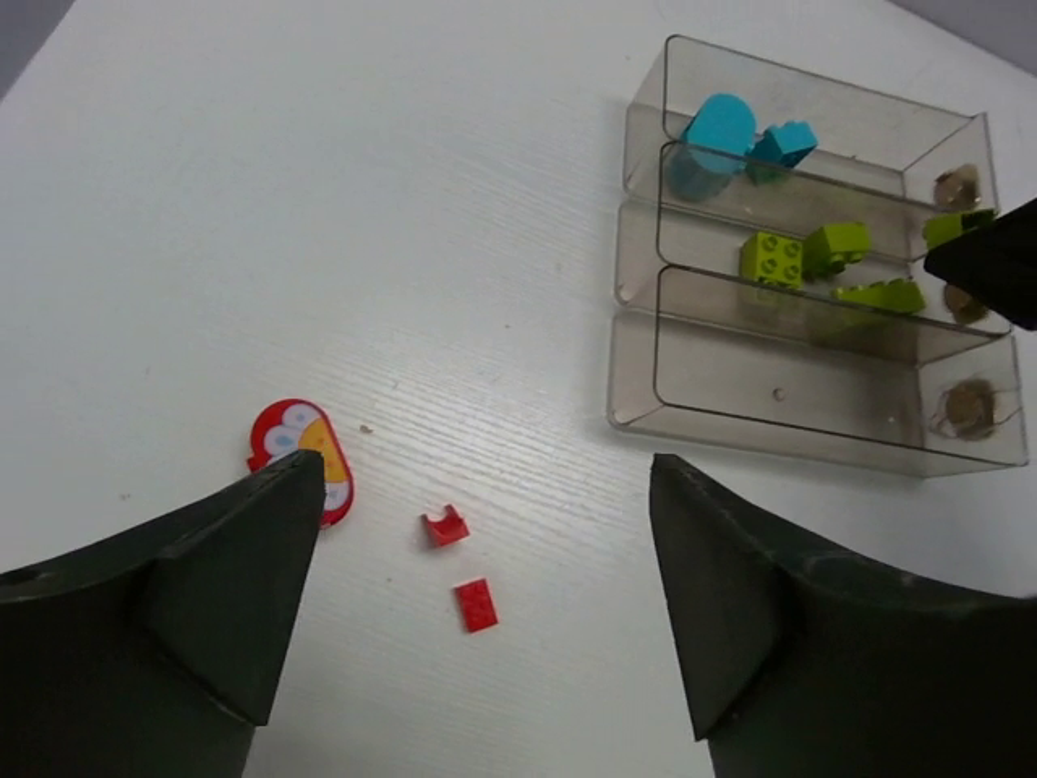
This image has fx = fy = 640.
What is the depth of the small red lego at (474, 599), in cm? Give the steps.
Physical span ≈ 2.4 cm
Endpoints: (469, 582), (483, 628)
Span in the image = √((483 − 469)² + (628 − 582)²) = 48 px
Depth = focal length × physical span ÷ span in the image = 640 × 2.4 ÷ 48 = 32.0 cm
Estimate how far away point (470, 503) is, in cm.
34.6
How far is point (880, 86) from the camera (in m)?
0.49
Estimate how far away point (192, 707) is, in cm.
9.0
